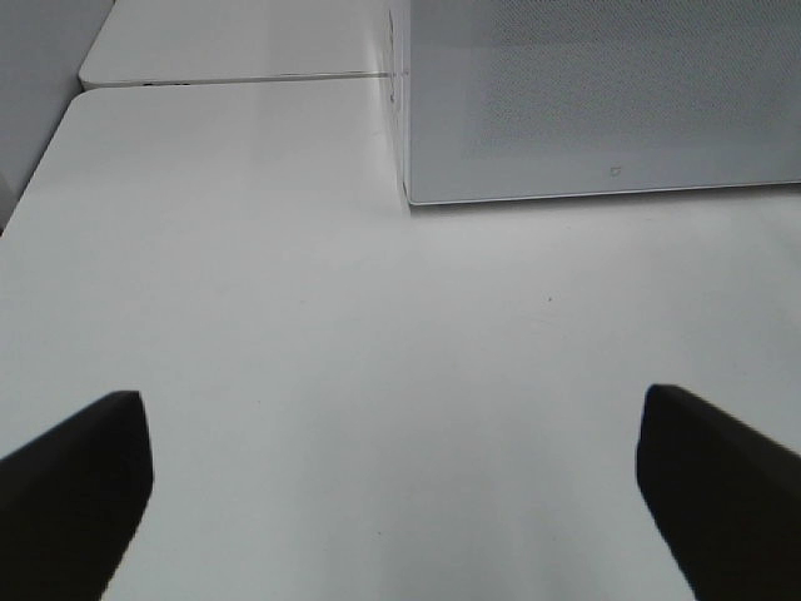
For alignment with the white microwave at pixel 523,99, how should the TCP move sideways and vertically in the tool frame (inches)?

Move 3.8 in right and 1.2 in up to align with the white microwave at pixel 523,99.

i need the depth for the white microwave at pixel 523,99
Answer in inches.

About 17.8 in from the camera.

